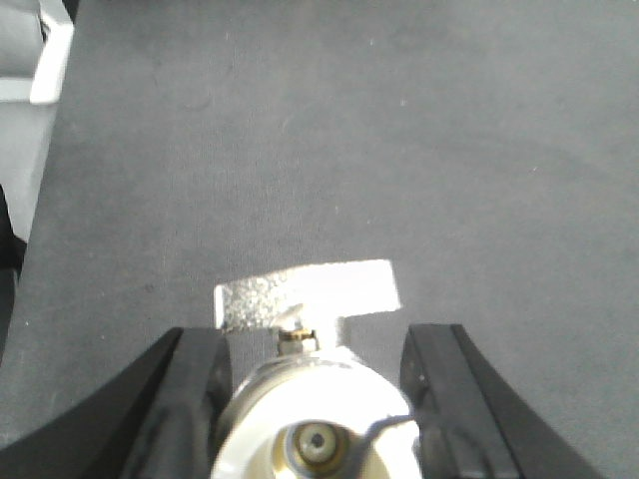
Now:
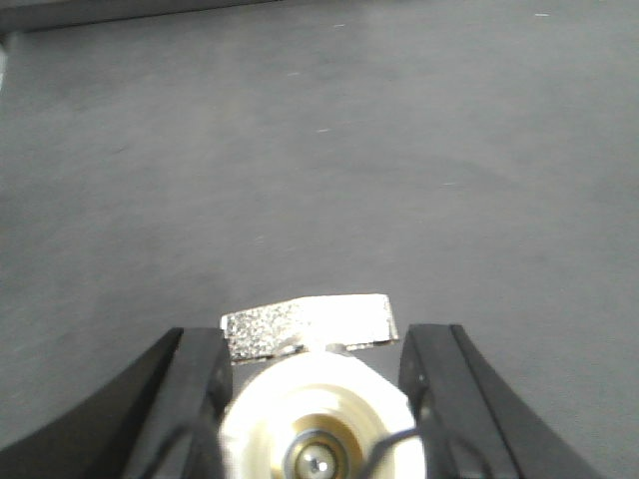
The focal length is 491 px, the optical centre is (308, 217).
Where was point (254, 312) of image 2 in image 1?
moved
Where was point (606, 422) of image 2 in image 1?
[581, 422]
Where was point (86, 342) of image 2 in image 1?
[34, 371]
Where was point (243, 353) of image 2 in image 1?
moved
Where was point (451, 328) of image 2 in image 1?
on the gripper
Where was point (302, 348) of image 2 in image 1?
moved
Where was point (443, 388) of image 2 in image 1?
on the gripper
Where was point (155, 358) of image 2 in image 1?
on the gripper
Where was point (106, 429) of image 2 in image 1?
on the gripper
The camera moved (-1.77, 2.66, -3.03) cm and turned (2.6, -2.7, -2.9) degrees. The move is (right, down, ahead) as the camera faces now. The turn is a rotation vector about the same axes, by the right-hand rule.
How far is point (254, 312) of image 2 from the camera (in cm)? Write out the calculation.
Same point in image 1: it moved, so can't triangulate
Estimated depth ≈ 15.6 cm
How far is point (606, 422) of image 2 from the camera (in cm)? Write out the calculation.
Same point in image 1: (581, 422)
Lens distortion: small
Corrected for the turn = (581, 422) rotated by (-2.6, 2.7, 2.9) degrees = (606, 470)
Disparity in y = 470 - 422 = 48 px
Pixels from centre = 470 - 217 = 253 px
Depth = (focal length × move down - pixels from centre × move ahead) / disparity = (491 × 2.66 - 253 × (-3.03)) / 48 = (1306.06 - (-766.59)) / 48 = 2072.65 / 48 = 43.2 cm
